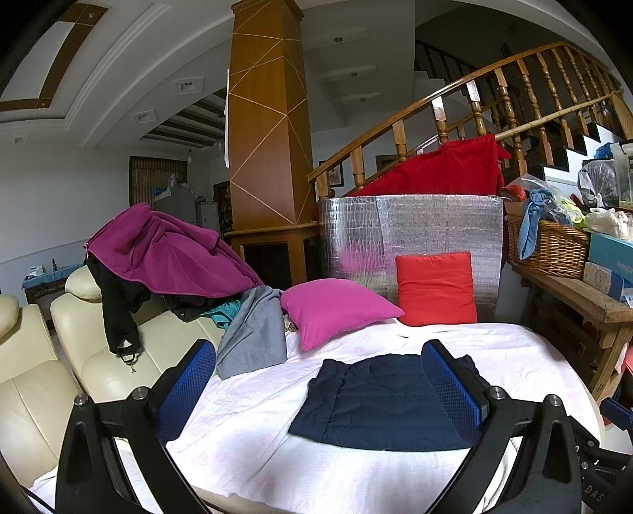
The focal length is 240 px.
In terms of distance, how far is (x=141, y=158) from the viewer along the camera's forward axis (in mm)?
3331

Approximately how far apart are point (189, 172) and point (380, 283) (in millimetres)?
4899

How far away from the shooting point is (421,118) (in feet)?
11.688

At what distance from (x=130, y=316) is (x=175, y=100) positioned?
318.4 cm

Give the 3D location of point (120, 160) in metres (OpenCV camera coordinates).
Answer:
(-3.473, -1.963, 2.927)

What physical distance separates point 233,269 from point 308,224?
47.0cm

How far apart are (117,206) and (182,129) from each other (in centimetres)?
177.9

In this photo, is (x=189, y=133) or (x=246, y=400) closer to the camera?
(x=246, y=400)

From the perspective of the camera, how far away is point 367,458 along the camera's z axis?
390mm

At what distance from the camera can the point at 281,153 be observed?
1.091 m

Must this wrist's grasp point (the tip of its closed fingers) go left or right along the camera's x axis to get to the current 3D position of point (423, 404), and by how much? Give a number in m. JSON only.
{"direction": "right", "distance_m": 0.240}

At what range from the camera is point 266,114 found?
105.9 centimetres

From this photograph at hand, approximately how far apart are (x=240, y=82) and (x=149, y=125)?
2.883 metres

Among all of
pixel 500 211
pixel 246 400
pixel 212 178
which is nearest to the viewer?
pixel 246 400

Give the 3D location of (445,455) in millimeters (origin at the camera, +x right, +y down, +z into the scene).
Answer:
(270, 385, 342)

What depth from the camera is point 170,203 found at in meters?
3.674

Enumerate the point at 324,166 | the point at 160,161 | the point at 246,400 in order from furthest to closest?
the point at 160,161, the point at 324,166, the point at 246,400

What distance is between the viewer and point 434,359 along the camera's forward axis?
0.320 ft

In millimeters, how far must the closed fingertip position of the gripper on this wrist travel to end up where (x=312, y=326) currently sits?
675

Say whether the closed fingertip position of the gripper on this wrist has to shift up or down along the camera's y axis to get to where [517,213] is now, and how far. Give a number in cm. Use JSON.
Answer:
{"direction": "up", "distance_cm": 27.8}

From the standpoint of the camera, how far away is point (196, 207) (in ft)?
14.275

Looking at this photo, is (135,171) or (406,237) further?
(135,171)

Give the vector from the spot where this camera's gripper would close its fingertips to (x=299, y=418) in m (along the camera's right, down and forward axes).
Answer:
(-0.036, 0.289, 0.330)

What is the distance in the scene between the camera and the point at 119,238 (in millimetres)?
566

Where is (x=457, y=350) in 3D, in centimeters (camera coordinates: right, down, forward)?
(49.9, 27.9, 72.0)

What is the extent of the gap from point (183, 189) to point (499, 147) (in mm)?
4783

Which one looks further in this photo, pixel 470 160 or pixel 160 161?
pixel 160 161
